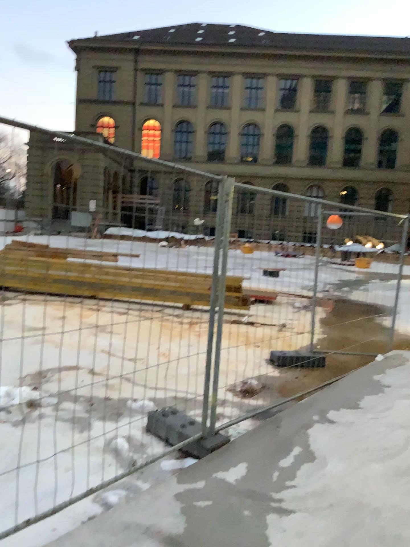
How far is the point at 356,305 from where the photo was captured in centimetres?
489

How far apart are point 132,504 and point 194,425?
30.5 inches

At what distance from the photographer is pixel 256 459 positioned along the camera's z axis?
3.01 metres

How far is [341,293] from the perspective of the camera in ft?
15.2

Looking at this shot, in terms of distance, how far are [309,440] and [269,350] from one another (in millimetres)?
791

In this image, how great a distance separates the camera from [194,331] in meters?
3.02

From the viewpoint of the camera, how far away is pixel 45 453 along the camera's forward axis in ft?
9.87

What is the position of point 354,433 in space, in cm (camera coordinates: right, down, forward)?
(113, 125, 341)

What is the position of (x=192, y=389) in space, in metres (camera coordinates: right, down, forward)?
(-0.08, 0.82, 3.08)

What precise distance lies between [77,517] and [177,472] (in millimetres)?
672

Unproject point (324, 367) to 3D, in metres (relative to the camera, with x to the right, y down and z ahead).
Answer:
(1.22, 1.02, 4.61)

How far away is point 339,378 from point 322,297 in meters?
0.91

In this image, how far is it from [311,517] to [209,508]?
0.55m

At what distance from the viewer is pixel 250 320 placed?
140 inches

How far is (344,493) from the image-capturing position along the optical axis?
266 centimetres

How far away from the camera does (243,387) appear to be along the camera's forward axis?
3.60 meters

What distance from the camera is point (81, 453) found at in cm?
305
